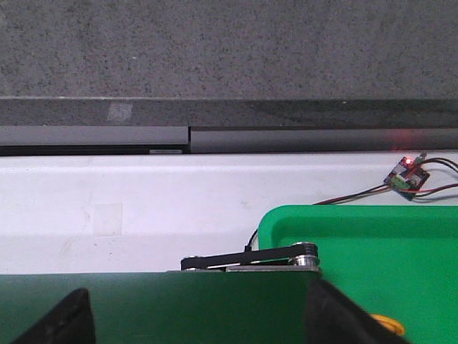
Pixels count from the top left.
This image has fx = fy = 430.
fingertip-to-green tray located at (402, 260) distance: 14.7 in
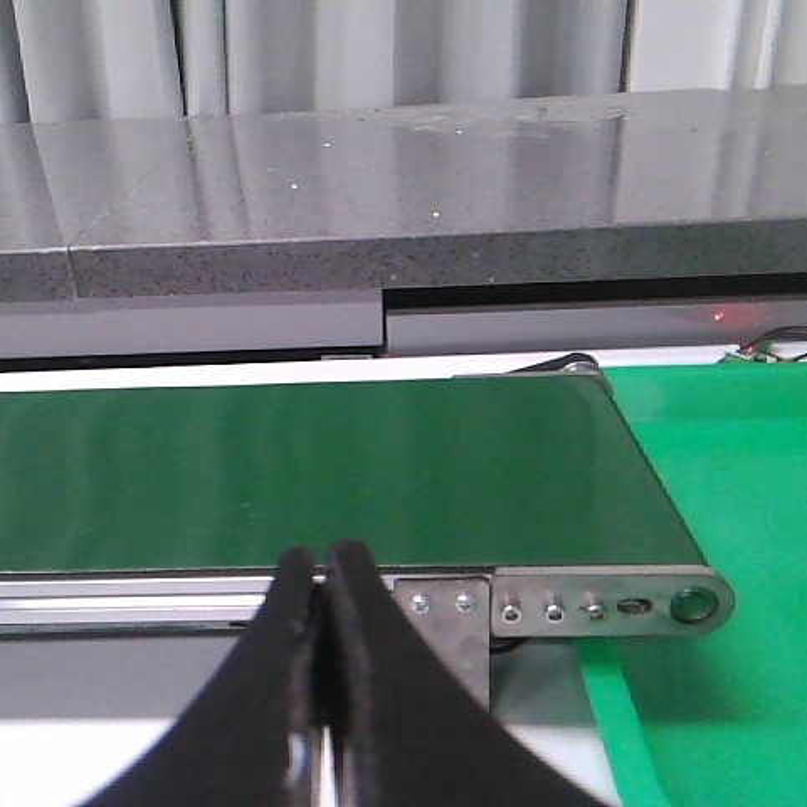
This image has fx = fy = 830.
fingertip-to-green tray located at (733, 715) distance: 10.4 in
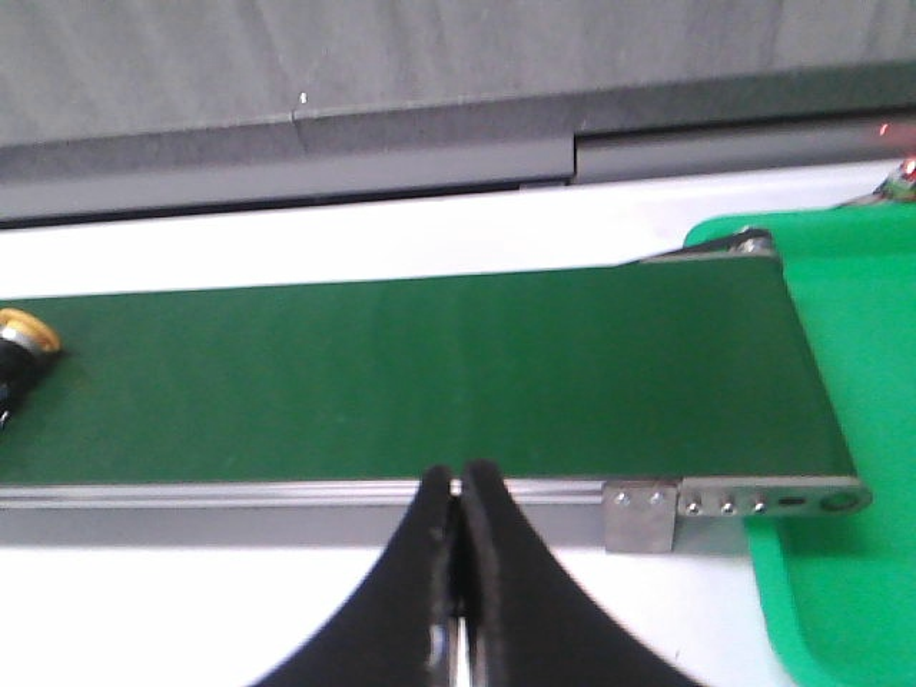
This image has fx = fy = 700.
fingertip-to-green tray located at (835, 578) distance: 12.1 in
